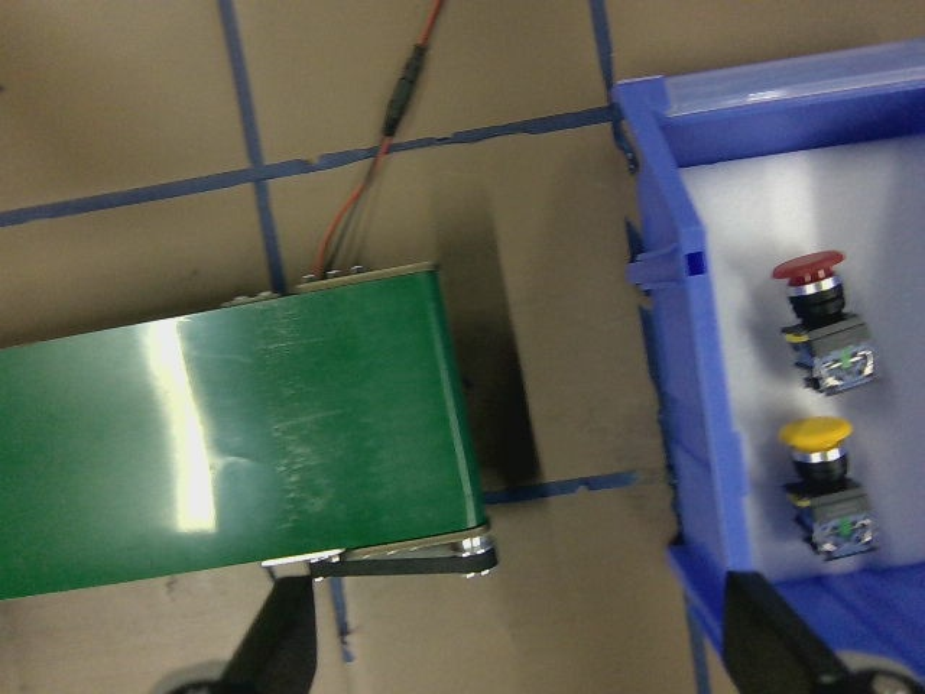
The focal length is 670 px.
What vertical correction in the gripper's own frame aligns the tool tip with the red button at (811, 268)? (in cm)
Move the gripper 7.7 centimeters up.
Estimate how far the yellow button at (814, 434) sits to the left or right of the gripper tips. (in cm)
Maybe 18.9 centimeters to the right.
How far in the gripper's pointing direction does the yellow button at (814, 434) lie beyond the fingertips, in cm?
I'd say 22.7 centimeters.
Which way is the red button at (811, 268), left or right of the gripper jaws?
Should be right.
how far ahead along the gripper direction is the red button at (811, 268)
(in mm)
About 224 millimeters along the axis.
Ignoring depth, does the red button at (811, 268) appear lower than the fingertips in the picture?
No.
